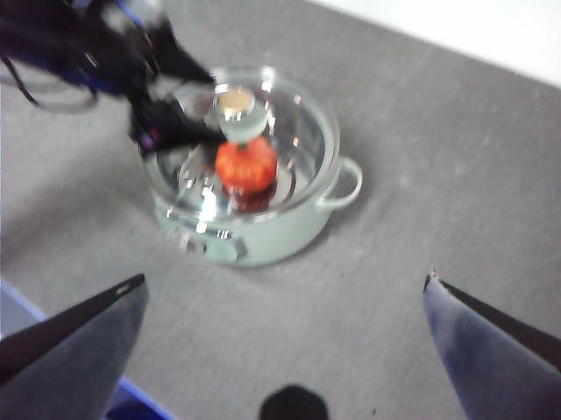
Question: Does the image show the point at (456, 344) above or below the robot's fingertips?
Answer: The point at (456, 344) appears below the robot's fingertips in the image.

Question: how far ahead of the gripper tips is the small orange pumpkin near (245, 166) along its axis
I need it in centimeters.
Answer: Approximately 36.6 centimeters.

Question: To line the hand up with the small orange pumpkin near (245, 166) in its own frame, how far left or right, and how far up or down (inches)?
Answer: The gripper should go 2.0 inches left and 2.3 inches down.

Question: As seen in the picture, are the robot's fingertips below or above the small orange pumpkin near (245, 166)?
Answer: The robot's fingertips appear below the small orange pumpkin near (245, 166) in the picture.

